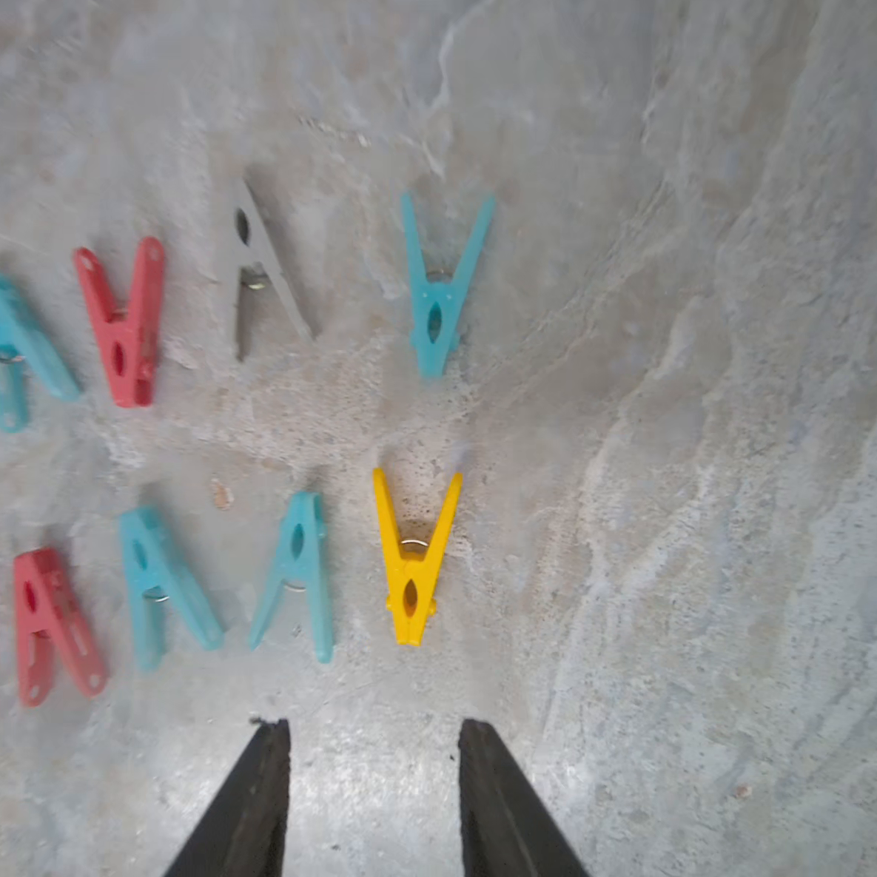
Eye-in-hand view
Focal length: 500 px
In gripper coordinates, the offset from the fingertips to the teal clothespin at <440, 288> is 20 mm to the right, 62 mm up and 101 mm forward.
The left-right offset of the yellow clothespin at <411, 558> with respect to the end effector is 11 mm to the right.
